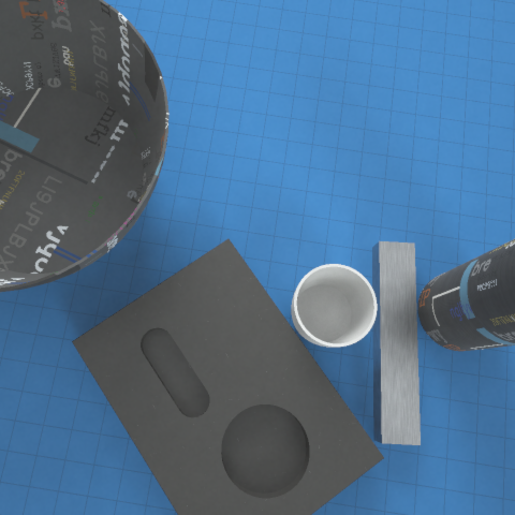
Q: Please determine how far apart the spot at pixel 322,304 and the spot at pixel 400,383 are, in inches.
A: 3
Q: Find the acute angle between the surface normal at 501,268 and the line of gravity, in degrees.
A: 90
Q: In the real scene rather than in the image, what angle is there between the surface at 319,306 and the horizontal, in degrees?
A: 0
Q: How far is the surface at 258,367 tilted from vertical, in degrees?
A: 90
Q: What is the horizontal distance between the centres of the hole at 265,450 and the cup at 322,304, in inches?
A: 4
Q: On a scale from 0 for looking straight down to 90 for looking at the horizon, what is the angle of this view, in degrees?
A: 14
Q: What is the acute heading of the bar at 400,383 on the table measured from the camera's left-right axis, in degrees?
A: 88
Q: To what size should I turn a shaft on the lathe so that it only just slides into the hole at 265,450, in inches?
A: 2
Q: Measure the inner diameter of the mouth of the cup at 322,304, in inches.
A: 2
